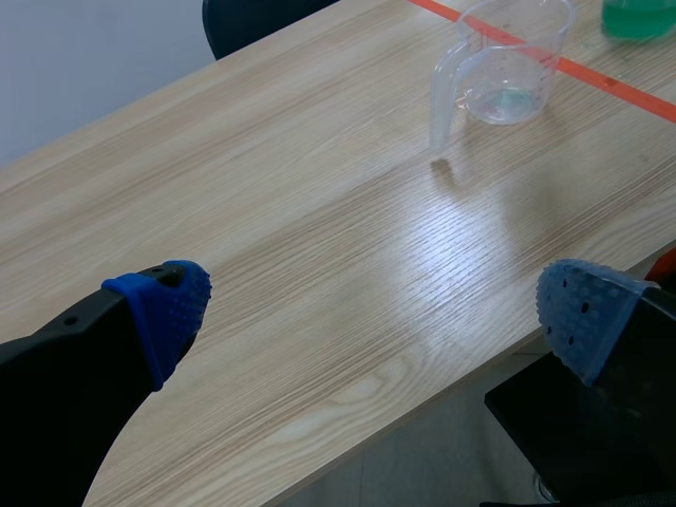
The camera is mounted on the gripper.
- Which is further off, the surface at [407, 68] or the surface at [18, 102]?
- the surface at [18, 102]
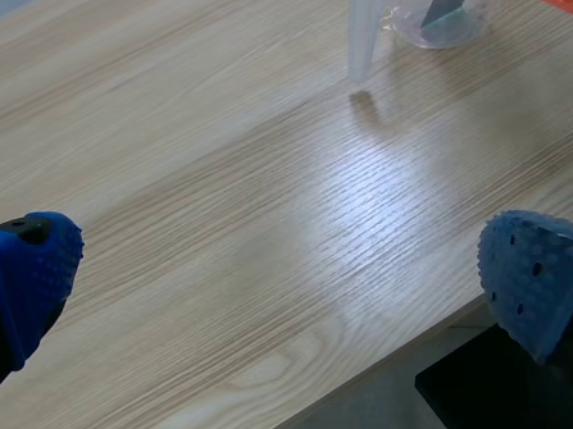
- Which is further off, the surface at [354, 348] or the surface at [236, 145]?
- the surface at [236, 145]
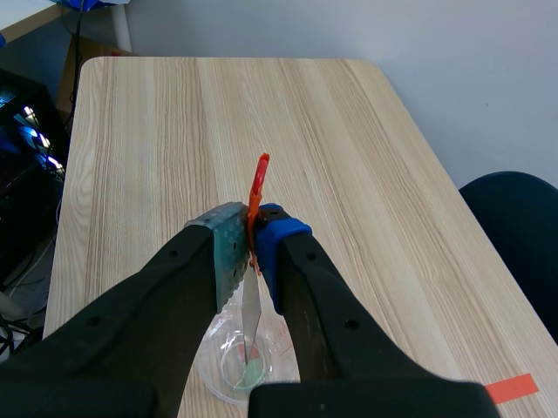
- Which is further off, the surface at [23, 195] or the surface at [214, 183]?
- the surface at [23, 195]
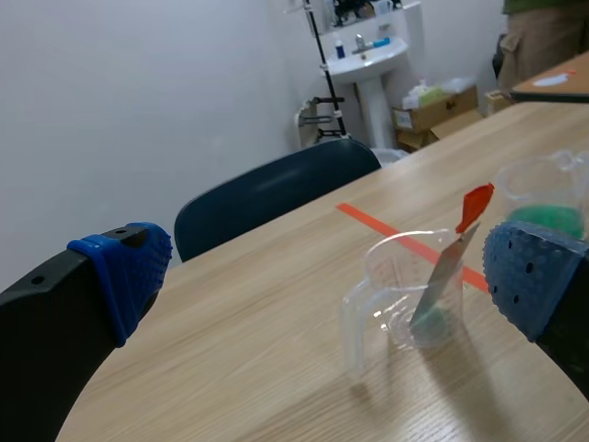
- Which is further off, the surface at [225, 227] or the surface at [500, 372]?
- the surface at [225, 227]
